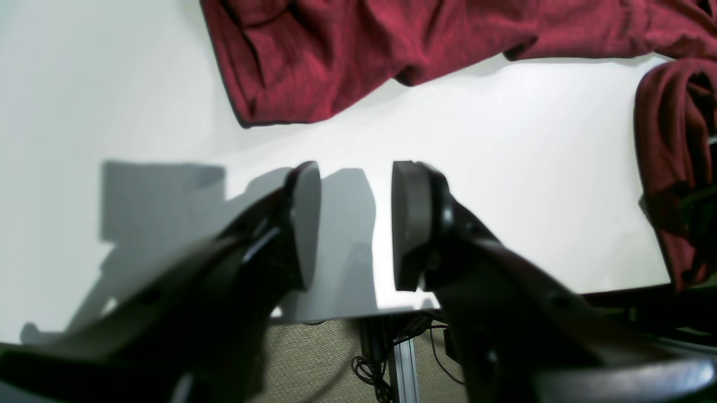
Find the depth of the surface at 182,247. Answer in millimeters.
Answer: roughly 124 millimeters
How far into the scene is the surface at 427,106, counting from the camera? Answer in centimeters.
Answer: roughly 15.8 centimeters
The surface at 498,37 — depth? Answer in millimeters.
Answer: roughly 157 millimeters
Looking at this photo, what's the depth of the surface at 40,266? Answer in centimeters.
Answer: roughly 11.3 centimeters
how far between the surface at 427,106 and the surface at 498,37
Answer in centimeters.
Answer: roughly 5.1 centimeters
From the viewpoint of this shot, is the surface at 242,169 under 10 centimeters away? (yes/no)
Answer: no
